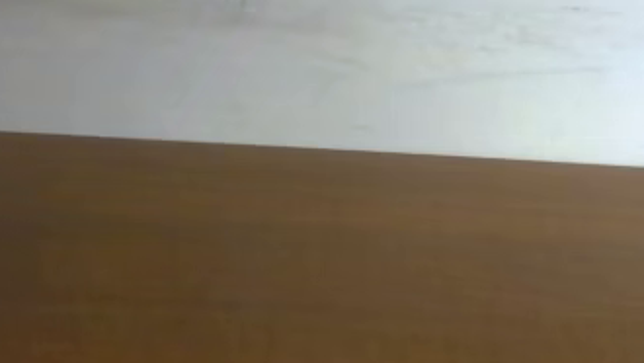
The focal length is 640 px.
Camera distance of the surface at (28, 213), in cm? 52.4 cm
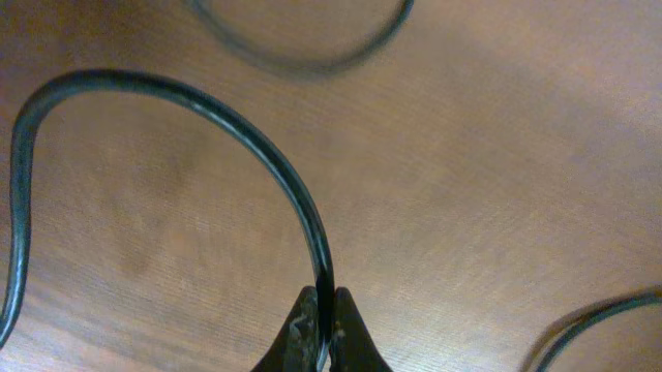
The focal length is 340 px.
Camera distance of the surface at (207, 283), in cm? 19.6 cm
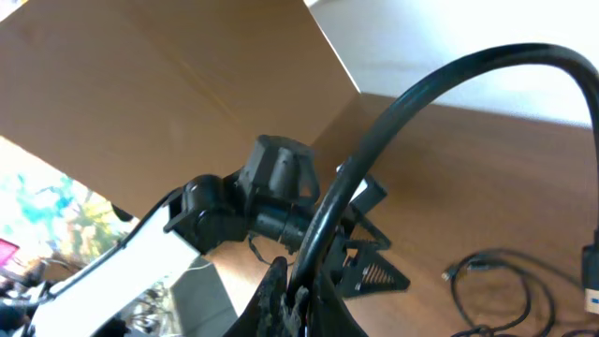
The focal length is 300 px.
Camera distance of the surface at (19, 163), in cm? 198.4 cm
